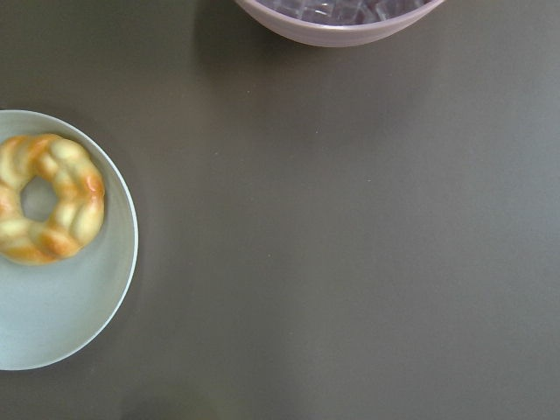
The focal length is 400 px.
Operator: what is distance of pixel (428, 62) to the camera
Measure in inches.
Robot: 12.8 in from the camera.
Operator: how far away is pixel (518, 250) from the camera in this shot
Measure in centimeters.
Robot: Depth: 31.9 cm.
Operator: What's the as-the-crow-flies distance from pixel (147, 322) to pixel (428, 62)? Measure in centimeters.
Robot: approx 31.1 cm
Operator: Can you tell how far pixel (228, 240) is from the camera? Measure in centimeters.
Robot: That's 32.9 cm.
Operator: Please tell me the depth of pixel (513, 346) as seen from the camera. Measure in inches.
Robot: Around 12.5 in.
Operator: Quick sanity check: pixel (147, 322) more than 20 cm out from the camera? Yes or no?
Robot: Yes
